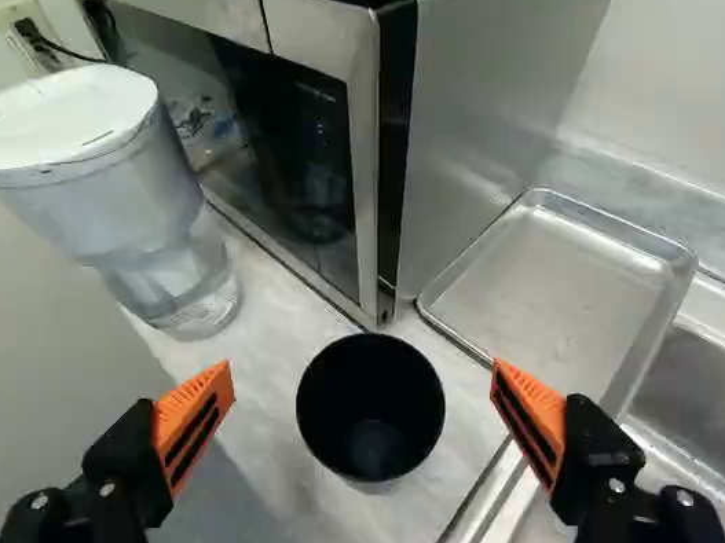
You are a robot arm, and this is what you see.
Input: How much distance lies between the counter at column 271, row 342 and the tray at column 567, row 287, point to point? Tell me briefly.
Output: approx 39.7 cm
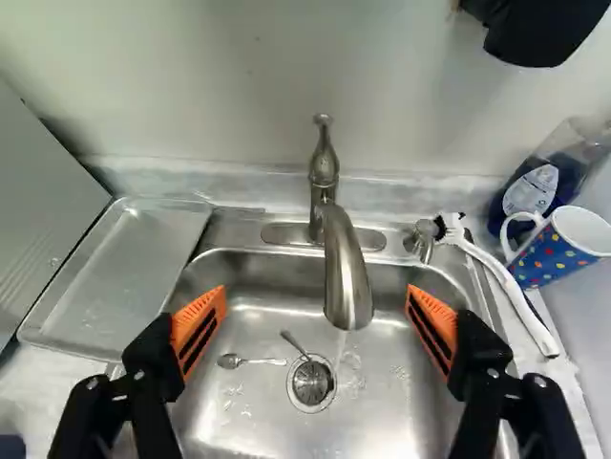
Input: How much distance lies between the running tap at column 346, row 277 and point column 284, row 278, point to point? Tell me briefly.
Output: approx 32.8 cm
